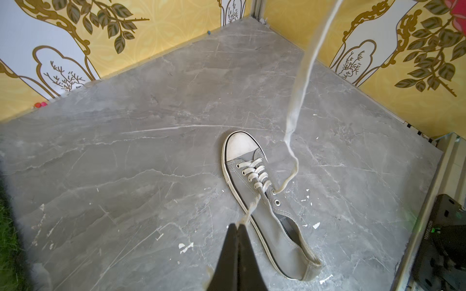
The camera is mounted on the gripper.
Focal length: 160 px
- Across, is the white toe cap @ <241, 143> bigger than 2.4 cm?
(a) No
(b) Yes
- (b)
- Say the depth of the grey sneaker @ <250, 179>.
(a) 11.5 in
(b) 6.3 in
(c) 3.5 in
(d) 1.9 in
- (a)
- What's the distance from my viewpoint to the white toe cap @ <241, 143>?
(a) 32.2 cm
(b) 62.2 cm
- (a)
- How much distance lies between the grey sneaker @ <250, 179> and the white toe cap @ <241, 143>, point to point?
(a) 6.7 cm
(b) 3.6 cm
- (a)
